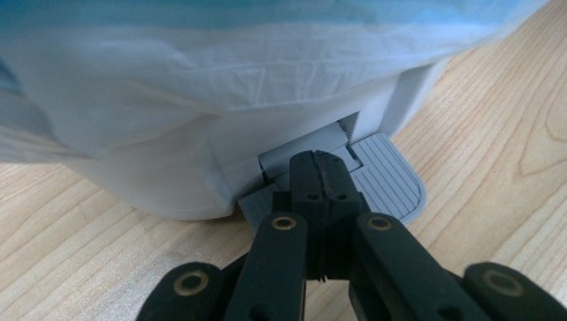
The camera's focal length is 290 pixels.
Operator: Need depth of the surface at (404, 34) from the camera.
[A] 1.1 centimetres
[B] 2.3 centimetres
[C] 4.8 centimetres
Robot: [C] 4.8 centimetres
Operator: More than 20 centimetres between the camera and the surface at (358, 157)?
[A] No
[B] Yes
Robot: [A] No
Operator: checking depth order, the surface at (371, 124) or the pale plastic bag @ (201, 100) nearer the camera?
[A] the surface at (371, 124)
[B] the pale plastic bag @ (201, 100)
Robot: [B] the pale plastic bag @ (201, 100)
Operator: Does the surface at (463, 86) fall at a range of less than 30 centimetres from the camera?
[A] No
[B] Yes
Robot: [B] Yes
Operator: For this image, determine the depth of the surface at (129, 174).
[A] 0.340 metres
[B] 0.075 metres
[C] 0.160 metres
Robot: [B] 0.075 metres
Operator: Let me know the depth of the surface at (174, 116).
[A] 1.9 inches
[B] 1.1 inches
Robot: [A] 1.9 inches
